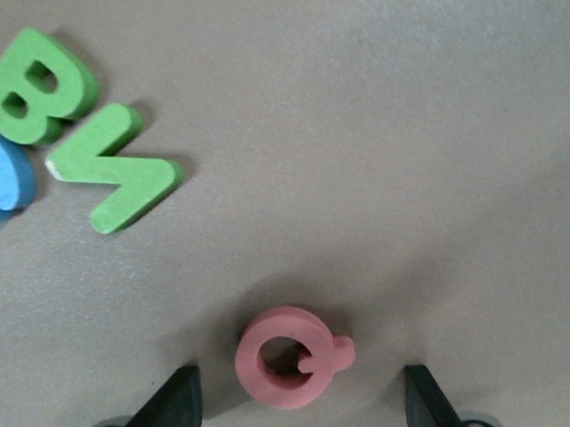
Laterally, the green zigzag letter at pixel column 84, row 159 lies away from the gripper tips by 2.5 in left.
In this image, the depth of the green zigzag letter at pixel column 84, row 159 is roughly 5.0 in.
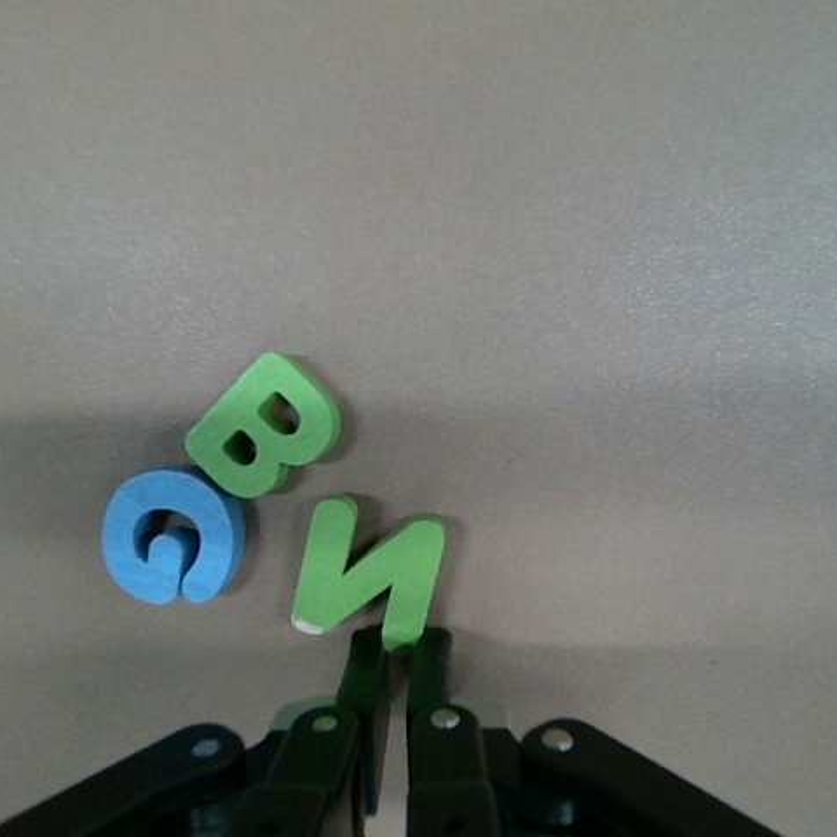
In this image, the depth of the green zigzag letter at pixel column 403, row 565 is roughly 5.9 in.
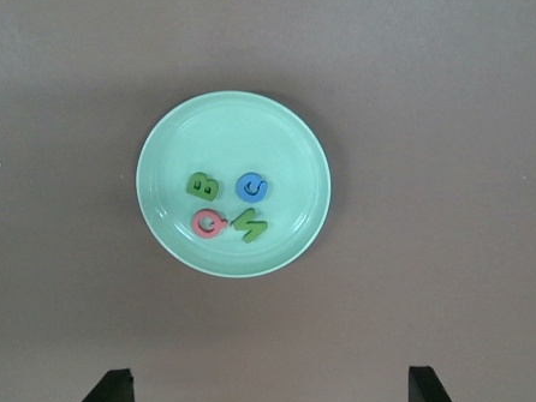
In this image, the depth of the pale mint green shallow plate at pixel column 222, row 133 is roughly 18.8 in.
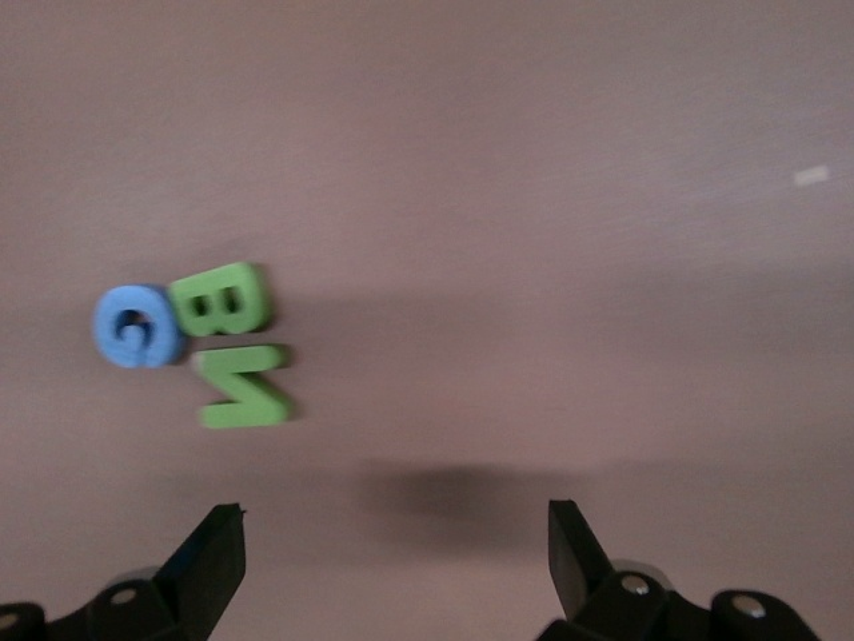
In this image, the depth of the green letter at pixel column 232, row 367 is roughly 7.2 in.
